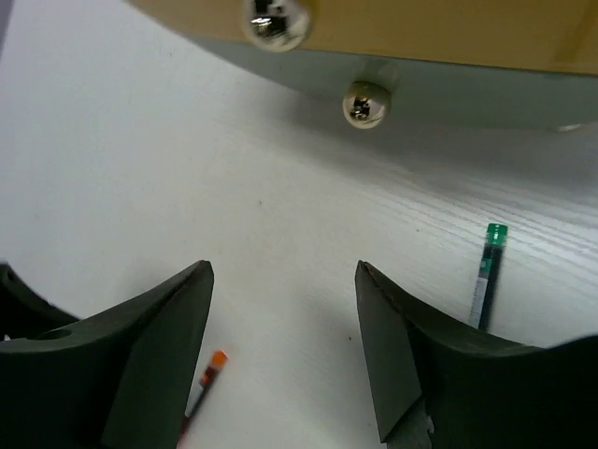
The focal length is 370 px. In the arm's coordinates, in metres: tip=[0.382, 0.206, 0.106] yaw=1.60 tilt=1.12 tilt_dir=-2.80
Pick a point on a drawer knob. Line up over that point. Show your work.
Drawer knob: at (277, 25)
Spot straight below the gripper: (368, 275)
Gap right in the image: about 0.027 m, after correcting for the viewing angle (in raw pixels, the point is left of the landing spot)
Gap up in the image: about 0.070 m
Image right, in the arm's axes = (cos(yaw), sin(yaw)) = (cos(1.60), sin(1.60)) = (-0.029, 1.000)
Image up, in the arm's axes = (-sin(yaw), cos(yaw)) = (-1.000, -0.029)
Move = gap right * image right + gap up * image up = 0.027 * (-0.029, 1.000) + 0.070 * (-1.000, -0.029) = (-0.071, 0.025) m
Target = tip + move = (0.382, 0.206) + (-0.071, 0.025) = (0.311, 0.231) m
Distance to move = sqrt((-0.071)^2 + 0.025^2) = 0.075 m
Already lined up (within 0.02 m)? 0.075 >= 0.02, so no
